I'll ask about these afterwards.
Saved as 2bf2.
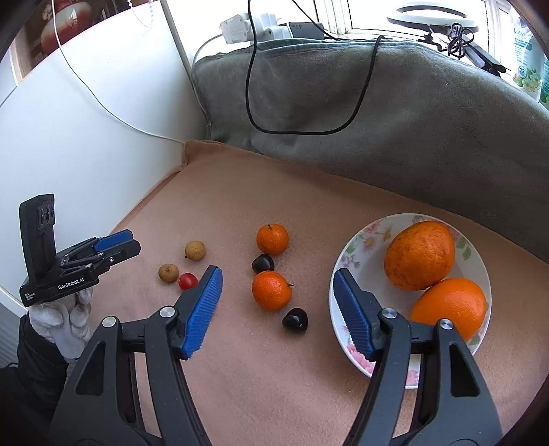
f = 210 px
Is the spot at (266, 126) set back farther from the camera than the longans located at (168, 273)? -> yep
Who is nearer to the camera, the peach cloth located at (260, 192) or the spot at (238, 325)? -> the spot at (238, 325)
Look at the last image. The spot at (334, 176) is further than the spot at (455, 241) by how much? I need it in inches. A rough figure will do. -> roughly 5 inches
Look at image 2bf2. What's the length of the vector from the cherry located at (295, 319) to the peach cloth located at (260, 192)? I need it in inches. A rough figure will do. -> roughly 8 inches
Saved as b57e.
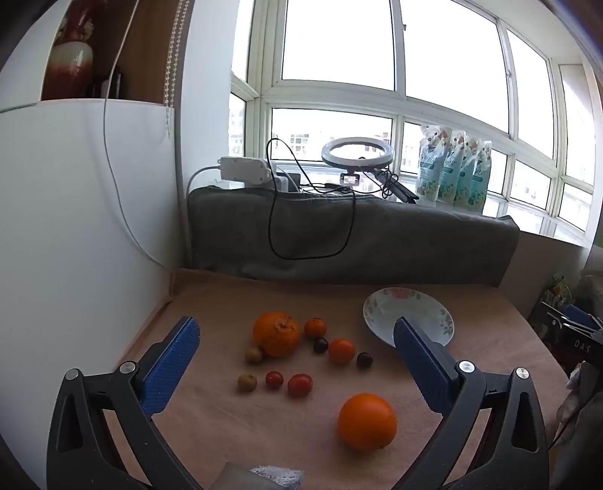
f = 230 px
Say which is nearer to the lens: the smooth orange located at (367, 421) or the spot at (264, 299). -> the smooth orange located at (367, 421)
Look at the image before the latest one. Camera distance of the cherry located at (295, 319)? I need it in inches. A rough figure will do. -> roughly 7 inches
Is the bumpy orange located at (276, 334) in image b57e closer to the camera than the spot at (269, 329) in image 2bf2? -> nope
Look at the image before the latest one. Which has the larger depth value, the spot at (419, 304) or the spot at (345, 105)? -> the spot at (345, 105)
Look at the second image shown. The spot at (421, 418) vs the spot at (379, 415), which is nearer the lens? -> the spot at (379, 415)
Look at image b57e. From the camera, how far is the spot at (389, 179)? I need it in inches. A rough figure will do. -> roughly 20 inches
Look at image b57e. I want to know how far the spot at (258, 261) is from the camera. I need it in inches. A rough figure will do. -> roughly 19 inches
